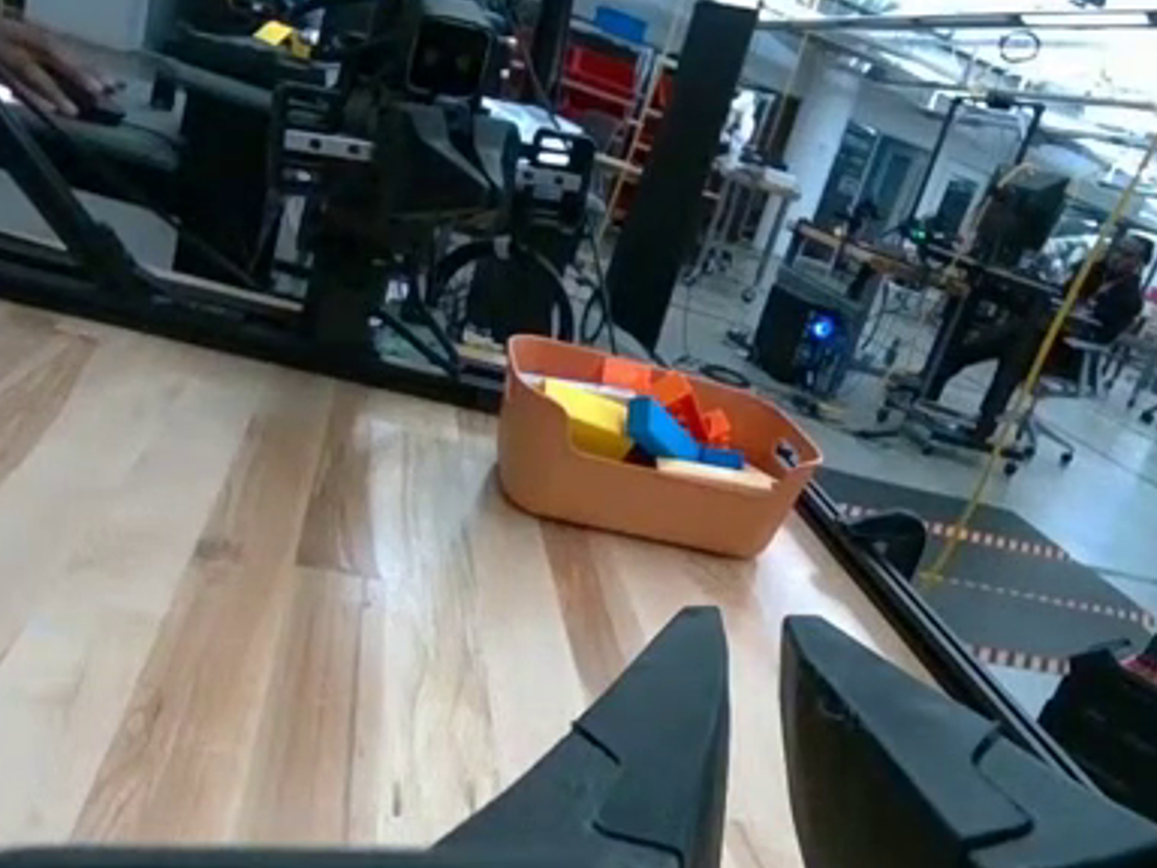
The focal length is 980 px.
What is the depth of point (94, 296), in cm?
66.5
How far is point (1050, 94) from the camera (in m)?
4.99
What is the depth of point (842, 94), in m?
5.21
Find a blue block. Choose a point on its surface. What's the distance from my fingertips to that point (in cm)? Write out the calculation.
Where the fingertips would meet: at (760, 654), depth ≈ 10.9 cm
Blue block: at (664, 438), depth ≈ 60.3 cm
Forward = object depth - fingertip depth = 60.3 - 10.9 = 49.4 cm
Right of the fingertips ≈ -1.1 cm
Down from the fingertips ≈ -4.8 cm
Distance = √(forward² + right² + down²) = √(49.4² + (-1.1)² + (-4.8)²) = 49.6 cm
